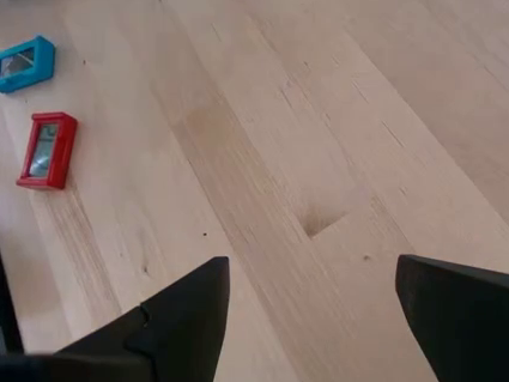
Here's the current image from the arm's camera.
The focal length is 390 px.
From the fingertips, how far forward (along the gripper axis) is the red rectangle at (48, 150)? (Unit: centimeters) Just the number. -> 21.7
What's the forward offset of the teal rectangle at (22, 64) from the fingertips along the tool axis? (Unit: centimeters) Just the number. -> 28.0
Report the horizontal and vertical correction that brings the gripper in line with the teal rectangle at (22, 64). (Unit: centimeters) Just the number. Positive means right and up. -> -24.8, 5.6
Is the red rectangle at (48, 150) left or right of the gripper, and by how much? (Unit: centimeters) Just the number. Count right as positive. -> -20.2
